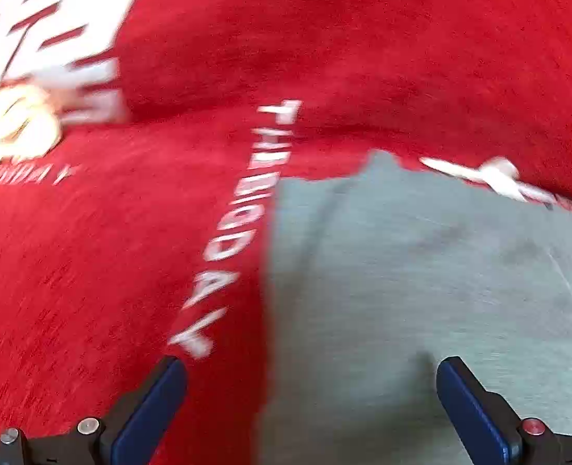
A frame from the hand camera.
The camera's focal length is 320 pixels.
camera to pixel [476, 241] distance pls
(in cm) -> Roughly 19 centimeters from the viewpoint.
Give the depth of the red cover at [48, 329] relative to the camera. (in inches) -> 6 inches or so.
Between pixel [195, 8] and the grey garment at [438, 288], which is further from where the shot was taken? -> pixel [195, 8]
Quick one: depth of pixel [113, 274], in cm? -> Pixel [113, 274] sits about 20 centimeters away.
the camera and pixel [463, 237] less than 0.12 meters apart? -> No.
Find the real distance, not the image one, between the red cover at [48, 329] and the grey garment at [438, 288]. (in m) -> I get 0.24 meters.
